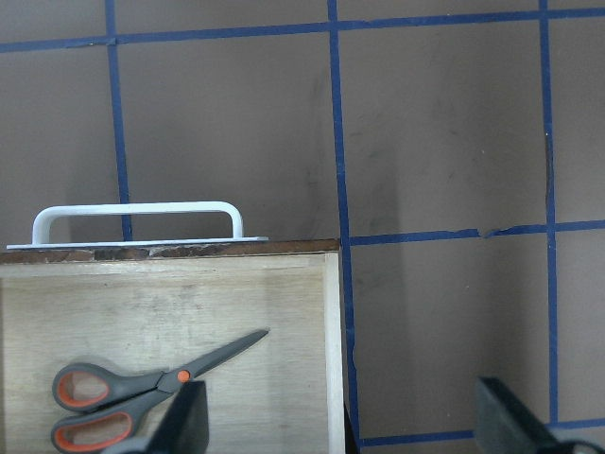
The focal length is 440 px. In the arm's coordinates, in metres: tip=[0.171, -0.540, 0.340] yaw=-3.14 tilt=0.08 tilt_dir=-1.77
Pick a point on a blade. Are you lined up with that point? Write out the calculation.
Blade: pixel (209, 361)
Where the gripper would land: (314, 289)
Offset right in the picture ≈ -0.093 m
Offset up in the picture ≈ -0.060 m
Picture right, in the arm's axes = (cos(yaw), sin(yaw)) = (cos(-3.14), sin(-3.14)) = (-1.000, -0.002)
Picture up, in the arm's axes = (-sin(yaw), cos(yaw)) = (0.002, -1.000)
Move = offset right × picture right + offset up × picture up = -0.093 × (-1.000, -0.002) + (-0.060) × (0.002, -1.000) = (0.093, 0.060) m
New position = tip + move = (0.171, -0.540) + (0.093, 0.060) = (0.264, -0.480) m
Distance to move = √(0.093² + 0.060²) = 0.111 m
Lined up (within 0.02 m)? 0.111 ≥ 0.02, so no
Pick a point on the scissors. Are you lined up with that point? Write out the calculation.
Scissors: pixel (114, 402)
Where the gripper would land: (314, 289)
Offset right in the picture ≈ -0.174 m
Offset up in the picture ≈ -0.093 m
Picture right, in the arm's axes = (cos(yaw), sin(yaw)) = (cos(-3.14), sin(-3.14)) = (-1.000, -0.002)
Picture up, in the arm's axes = (-sin(yaw), cos(yaw)) = (0.002, -1.000)
Move = offset right × picture right + offset up × picture up = -0.174 × (-1.000, -0.002) + (-0.093) × (0.002, -1.000) = (0.174, 0.093) m
New position = tip + move = (0.171, -0.540) + (0.174, 0.093) = (0.345, -0.447) m
Distance to move = √(0.174² + 0.093²) = 0.197 m
Lined up (within 0.02 m)? 0.197 ≥ 0.02, so no
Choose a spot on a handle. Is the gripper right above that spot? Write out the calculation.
Handle: pixel (85, 387)
Where the gripper would land: (314, 289)
Offset right in the picture ≈ -0.202 m
Offset up in the picture ≈ -0.081 m
Picture right, in the arm's axes = (cos(yaw), sin(yaw)) = (cos(-3.14), sin(-3.14)) = (-1.000, -0.002)
Picture up, in the arm's axes = (-sin(yaw), cos(yaw)) = (0.002, -1.000)
Move = offset right × picture right + offset up × picture up = -0.202 × (-1.000, -0.002) + (-0.081) × (0.002, -1.000) = (0.202, 0.081) m
New position = tip + move = (0.171, -0.540) + (0.202, 0.081) = (0.373, -0.459) m
Distance to move = √(0.202² + 0.081²) = 0.218 m
Lined up (within 0.02 m)? 0.218 ≥ 0.02, so no
